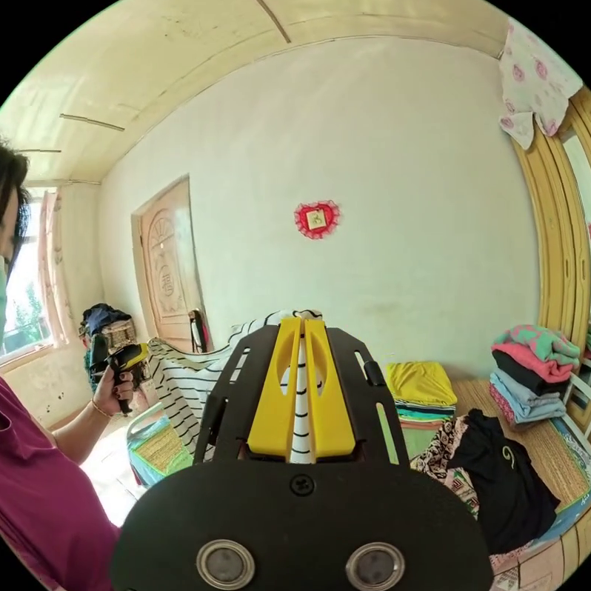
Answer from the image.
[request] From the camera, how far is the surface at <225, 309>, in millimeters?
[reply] Along the camera's viewing axis, the surface at <225, 309> is 1501 millimeters out.
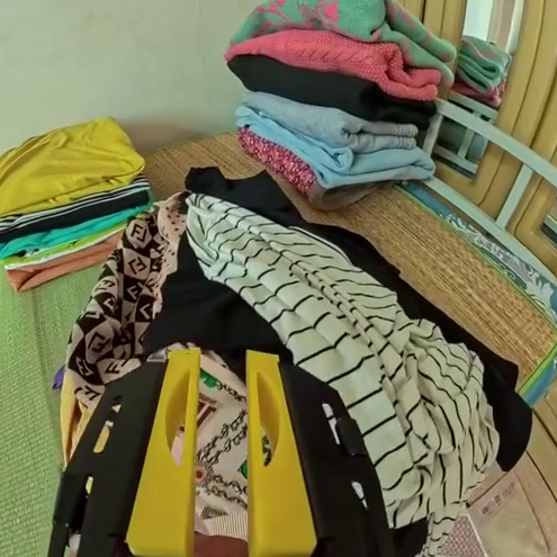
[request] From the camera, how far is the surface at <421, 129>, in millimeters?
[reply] Along the camera's viewing axis, the surface at <421, 129> is 655 millimeters out.
